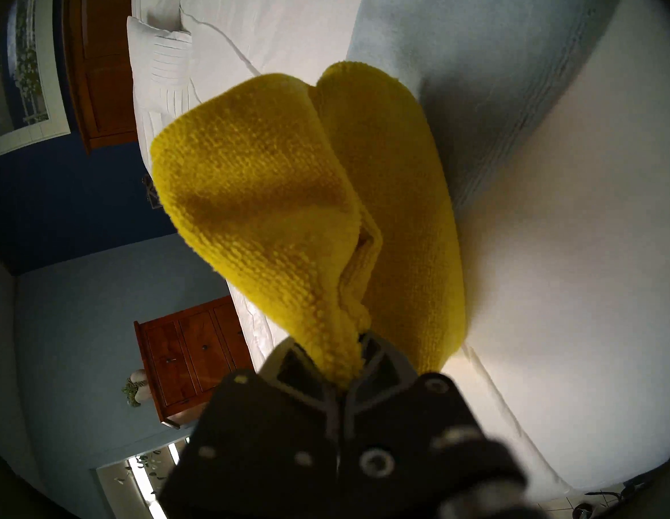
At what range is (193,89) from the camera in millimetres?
766

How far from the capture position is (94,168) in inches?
65.98

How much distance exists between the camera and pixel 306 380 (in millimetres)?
82

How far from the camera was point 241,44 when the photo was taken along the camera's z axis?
380 mm

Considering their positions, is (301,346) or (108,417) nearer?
(301,346)

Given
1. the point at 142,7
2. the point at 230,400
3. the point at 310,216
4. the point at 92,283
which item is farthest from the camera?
the point at 92,283

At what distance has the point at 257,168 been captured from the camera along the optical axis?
82mm

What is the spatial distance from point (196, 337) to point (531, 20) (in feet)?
6.368

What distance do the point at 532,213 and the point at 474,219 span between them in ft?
0.091

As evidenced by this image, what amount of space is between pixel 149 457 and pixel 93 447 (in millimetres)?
501

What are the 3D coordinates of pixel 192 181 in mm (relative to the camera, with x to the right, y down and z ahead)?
(-43, -23, 79)

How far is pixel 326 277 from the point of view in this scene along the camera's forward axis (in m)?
0.084

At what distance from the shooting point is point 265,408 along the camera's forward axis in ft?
0.210

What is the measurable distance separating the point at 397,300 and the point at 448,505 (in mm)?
91

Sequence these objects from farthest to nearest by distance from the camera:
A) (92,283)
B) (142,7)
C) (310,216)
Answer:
1. (92,283)
2. (142,7)
3. (310,216)

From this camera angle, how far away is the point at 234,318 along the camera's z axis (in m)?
1.811

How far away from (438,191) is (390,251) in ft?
0.122

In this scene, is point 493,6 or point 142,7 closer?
point 493,6

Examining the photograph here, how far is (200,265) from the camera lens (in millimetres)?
2448

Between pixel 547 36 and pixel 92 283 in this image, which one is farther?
pixel 92 283

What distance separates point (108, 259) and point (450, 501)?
300.7 centimetres

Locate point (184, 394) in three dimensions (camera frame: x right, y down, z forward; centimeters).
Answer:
(-85.7, 77.1, 148.8)

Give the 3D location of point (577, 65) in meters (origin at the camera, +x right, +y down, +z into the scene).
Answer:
(0.090, -0.071, 0.077)
